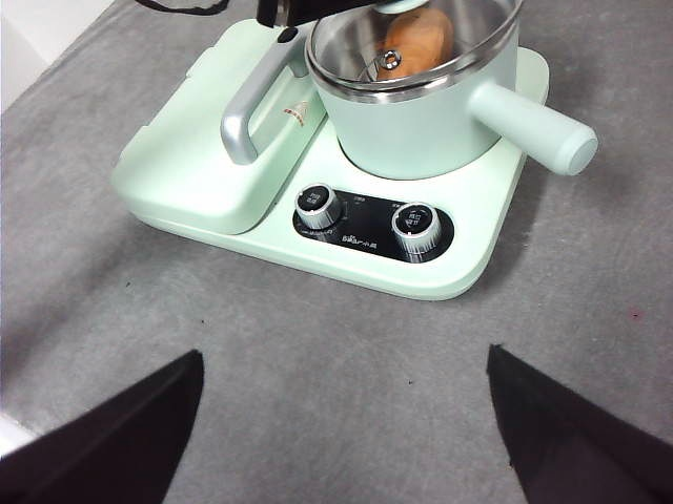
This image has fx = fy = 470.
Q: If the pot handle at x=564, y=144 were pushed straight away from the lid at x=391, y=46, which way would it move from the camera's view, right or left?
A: right
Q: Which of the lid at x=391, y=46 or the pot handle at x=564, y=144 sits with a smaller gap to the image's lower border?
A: the pot handle
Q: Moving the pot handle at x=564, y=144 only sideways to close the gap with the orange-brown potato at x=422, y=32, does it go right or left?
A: left
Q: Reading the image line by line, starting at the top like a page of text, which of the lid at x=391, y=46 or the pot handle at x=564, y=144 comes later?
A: the pot handle
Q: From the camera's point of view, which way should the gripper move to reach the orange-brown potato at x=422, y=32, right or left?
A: right
